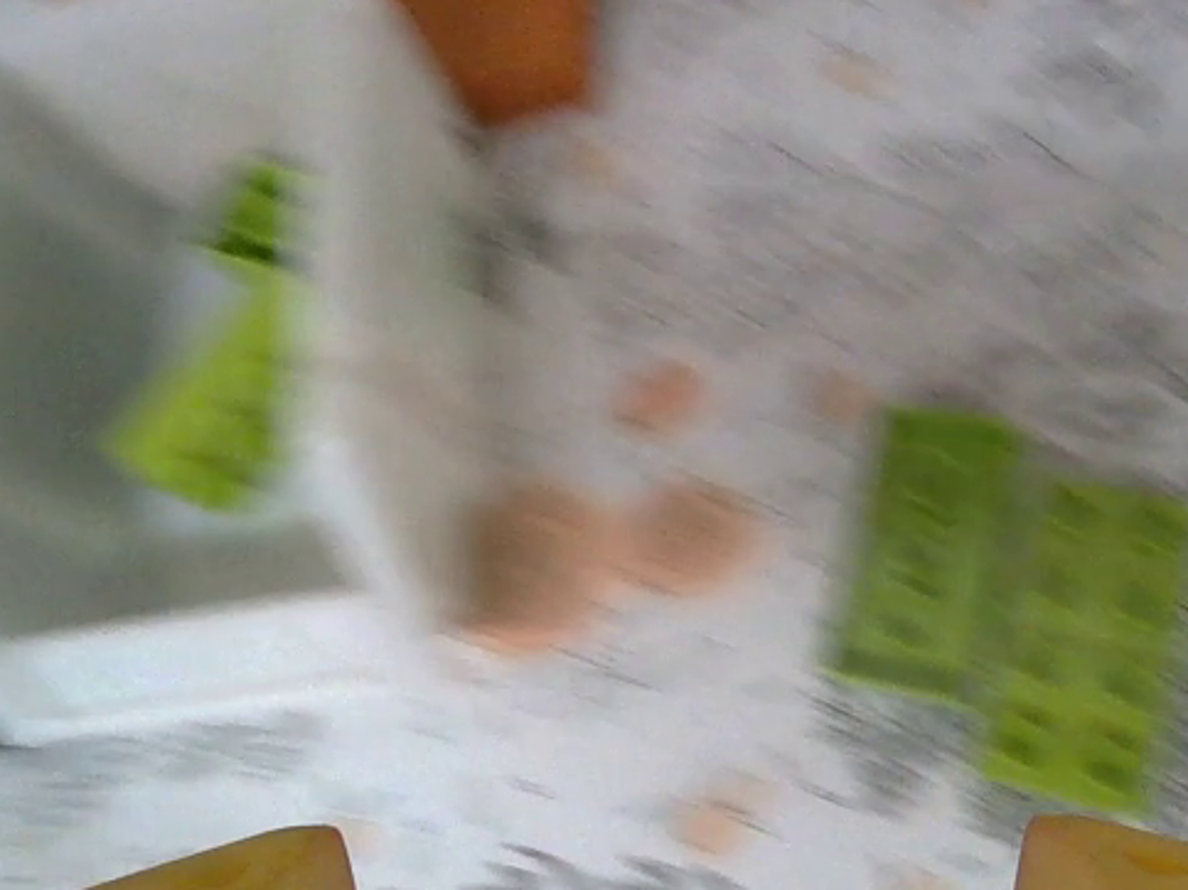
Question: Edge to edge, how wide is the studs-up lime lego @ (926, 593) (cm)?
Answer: roughly 2.8 cm

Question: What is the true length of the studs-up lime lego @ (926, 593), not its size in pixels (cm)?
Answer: roughly 6.2 cm

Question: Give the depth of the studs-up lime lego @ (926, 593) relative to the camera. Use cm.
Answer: roughly 20.5 cm

